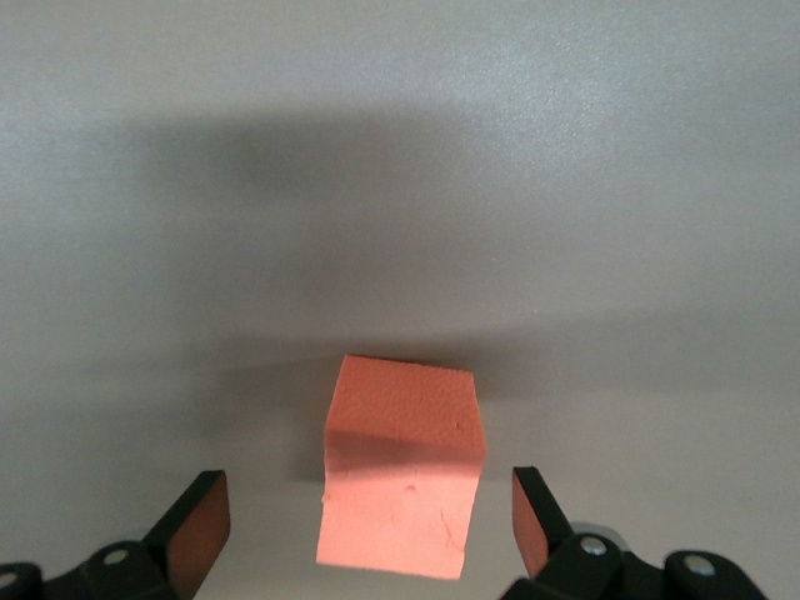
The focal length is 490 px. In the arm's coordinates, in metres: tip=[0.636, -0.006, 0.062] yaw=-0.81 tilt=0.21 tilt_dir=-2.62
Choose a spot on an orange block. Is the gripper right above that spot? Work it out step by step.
Orange block: pixel (404, 430)
Where the gripper would land: (374, 458)
Gap right in the image: about 0.011 m
Gap up in the image: about 0.007 m
Image right, in the arm's axes = (cos(yaw), sin(yaw)) = (cos(-0.81), sin(-0.81)) = (0.689, -0.724)
Image up, in the arm's axes = (-sin(yaw), cos(yaw)) = (0.724, 0.689)
Move = gap right * image right + gap up * image up = 0.011 * (0.689, -0.724) + 0.007 * (0.724, 0.689) = (0.013, -0.003) m
Target = tip + move = (0.636, -0.006) + (0.013, -0.003) = (0.649, -0.009) m
Distance to move = sqrt(0.013^2 + (-0.003)^2) = 0.013 m
Lined up (within 0.02 m)? 0.013 < 0.02, so yes
